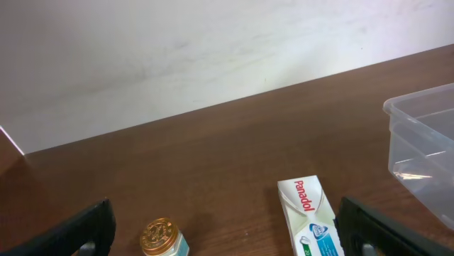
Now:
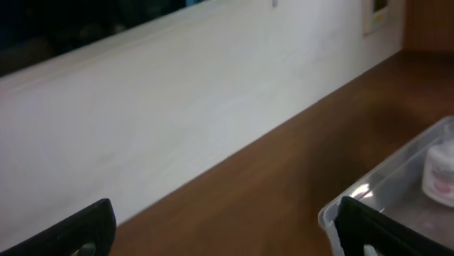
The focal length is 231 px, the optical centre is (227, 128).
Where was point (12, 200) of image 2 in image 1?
[108, 60]
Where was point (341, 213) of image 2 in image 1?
on the gripper
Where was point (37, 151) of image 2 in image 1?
[133, 20]
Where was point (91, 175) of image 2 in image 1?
[168, 58]
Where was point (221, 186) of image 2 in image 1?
[280, 103]
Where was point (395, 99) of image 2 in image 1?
out of view
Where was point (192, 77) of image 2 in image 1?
out of view
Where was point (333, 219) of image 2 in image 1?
[404, 112]
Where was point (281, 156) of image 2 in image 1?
[356, 90]
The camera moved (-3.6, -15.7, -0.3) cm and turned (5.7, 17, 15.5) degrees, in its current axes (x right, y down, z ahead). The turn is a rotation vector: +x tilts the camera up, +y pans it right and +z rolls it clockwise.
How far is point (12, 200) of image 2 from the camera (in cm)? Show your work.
Match in image 1: (108, 60)
Lens distortion: small
With the camera's turn undone = (108, 60) rotated by (-5.7, -17, -15.5) degrees = (-9, 123)
Disparity in y = 123 - 200 = -77 px
Pixels from centre = 123 - 128 = -5 px
Depth = (focal length * move down - pixels from centre * move ahead) / disparity = (231 * (-15.7) - (-5) * (-0.3)) / (-77) = (-3626.7 - 1.5) / (-77) = -3628.2 / (-77) = 47.1 cm
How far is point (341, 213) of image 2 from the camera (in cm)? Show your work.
Match in image 1: it moves with the camera, so can't triangulate
Depth ~ 9.2 cm
